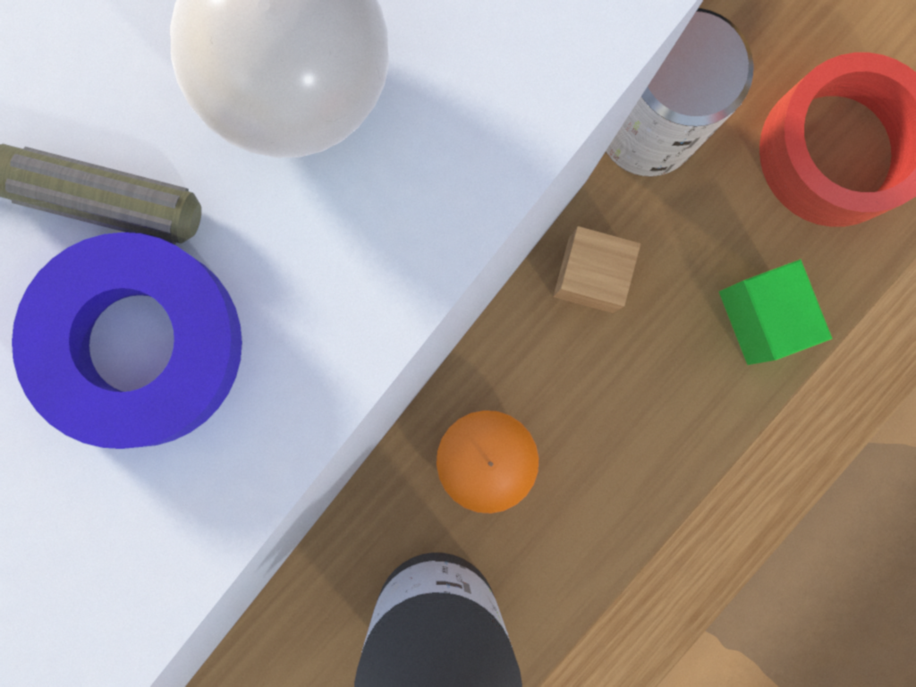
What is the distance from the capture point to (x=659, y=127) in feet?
1.85

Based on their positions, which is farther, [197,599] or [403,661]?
[403,661]

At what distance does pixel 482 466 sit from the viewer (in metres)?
0.59

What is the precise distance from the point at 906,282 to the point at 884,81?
1012 mm

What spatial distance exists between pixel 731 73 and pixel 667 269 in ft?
0.49

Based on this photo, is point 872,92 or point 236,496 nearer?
point 236,496

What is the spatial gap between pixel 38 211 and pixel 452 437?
1.051 ft

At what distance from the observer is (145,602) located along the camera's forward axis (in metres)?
0.32

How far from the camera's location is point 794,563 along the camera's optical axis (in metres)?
1.42

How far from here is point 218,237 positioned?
0.33m

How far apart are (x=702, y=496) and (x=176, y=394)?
42.7cm

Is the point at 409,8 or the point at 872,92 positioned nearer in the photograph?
the point at 409,8

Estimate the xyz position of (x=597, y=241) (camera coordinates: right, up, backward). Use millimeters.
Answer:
(86, 62, -622)

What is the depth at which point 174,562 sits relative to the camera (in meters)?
0.33

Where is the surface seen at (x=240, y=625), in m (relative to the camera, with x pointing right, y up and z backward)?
(-0.137, -0.177, -0.639)

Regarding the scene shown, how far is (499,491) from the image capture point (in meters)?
0.60

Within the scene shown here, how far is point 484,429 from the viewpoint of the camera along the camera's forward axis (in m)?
0.60
